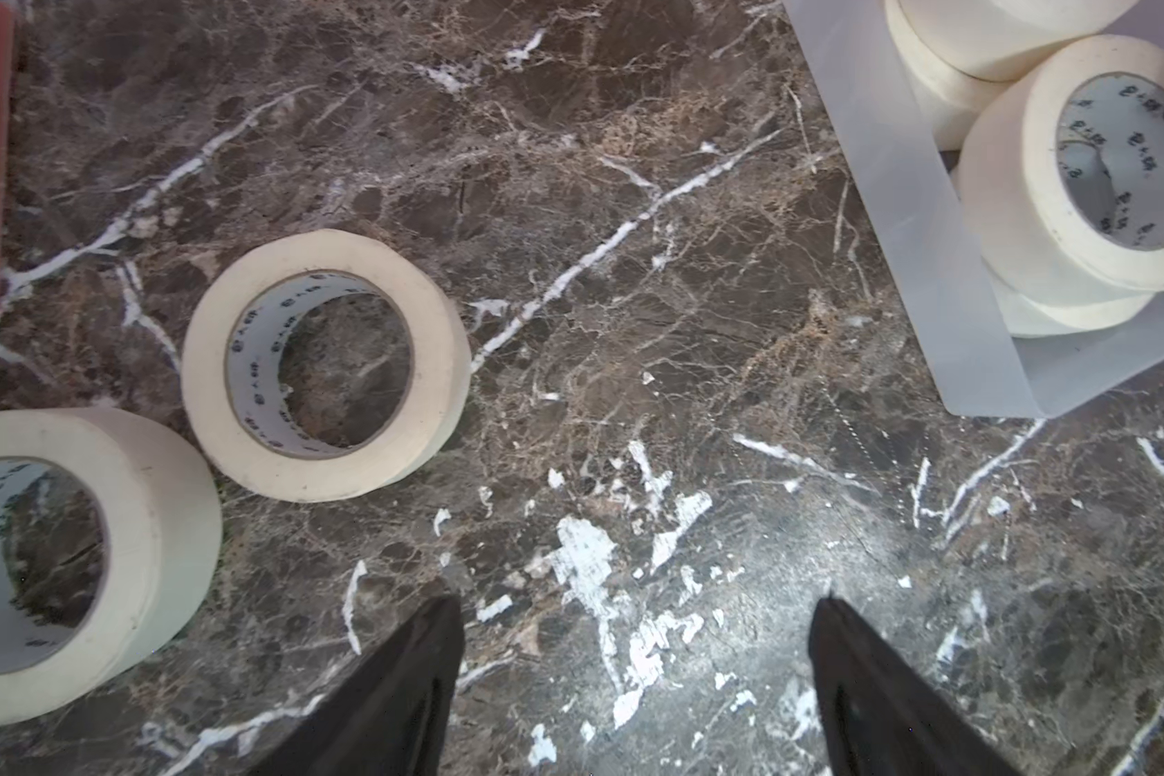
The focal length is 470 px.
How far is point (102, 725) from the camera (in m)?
0.21
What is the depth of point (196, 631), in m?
0.22
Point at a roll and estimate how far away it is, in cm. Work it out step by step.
Location: (306, 270)
Endpoints: (281, 239), (365, 491)
Size in pixels = sqrt((365 - 281)**2 + (491 - 239)**2) = 266 px
True size ~ 11.2 cm
Distance from the camera = focal length * true size / size in pixels = 470 * 11.2 / 266 = 19.8 cm
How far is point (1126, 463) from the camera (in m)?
0.29
